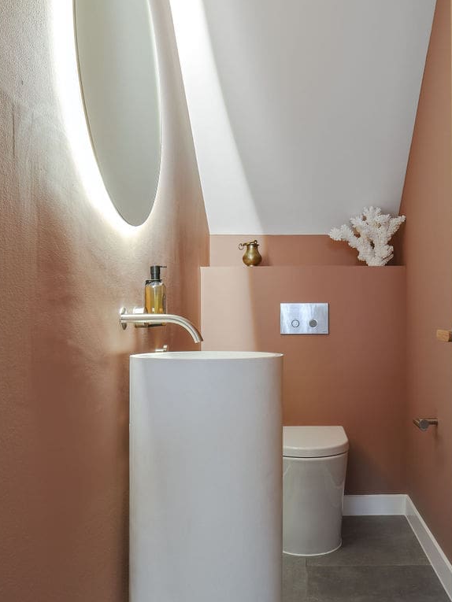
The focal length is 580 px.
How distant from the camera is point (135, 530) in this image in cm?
132

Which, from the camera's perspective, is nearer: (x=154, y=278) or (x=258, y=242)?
(x=154, y=278)

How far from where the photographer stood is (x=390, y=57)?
2.27 m

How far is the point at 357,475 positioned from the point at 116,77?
1.96 m

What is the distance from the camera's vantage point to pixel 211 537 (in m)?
1.24

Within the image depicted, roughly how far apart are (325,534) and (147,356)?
122 centimetres

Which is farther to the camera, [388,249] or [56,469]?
[388,249]

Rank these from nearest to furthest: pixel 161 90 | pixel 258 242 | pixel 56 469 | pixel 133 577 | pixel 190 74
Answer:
pixel 56 469
pixel 133 577
pixel 161 90
pixel 190 74
pixel 258 242

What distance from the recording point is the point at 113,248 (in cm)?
146

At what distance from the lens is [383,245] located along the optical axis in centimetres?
266

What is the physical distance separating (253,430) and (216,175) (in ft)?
5.48

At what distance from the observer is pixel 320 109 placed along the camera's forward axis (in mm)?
2455

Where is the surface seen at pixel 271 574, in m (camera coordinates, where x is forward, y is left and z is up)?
(1.31, -0.11, -0.64)

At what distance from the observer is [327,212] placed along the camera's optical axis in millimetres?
2814

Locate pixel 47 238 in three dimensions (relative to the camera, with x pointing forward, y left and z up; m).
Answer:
(1.10, 0.32, 0.11)

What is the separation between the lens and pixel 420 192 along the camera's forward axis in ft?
7.69

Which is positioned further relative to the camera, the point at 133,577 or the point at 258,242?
the point at 258,242

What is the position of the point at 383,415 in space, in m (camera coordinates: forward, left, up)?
(2.61, -0.74, -0.54)

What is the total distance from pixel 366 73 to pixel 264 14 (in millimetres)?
464

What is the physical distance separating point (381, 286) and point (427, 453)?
824mm

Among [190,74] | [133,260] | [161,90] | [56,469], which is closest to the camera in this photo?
[56,469]

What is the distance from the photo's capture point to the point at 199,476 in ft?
4.10

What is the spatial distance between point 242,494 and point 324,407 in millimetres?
1446
